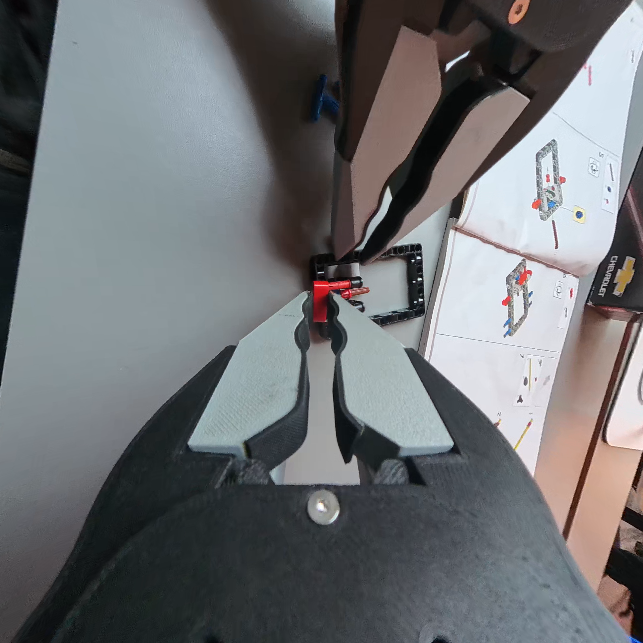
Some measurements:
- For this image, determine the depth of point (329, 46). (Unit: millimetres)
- ~162 millimetres
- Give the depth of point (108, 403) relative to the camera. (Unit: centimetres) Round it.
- ~15 centimetres
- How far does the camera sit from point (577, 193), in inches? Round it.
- ~10 inches
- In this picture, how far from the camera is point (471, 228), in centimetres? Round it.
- ~21 centimetres
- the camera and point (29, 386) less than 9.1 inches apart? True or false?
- true
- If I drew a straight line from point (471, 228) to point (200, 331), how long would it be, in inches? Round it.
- ~8 inches
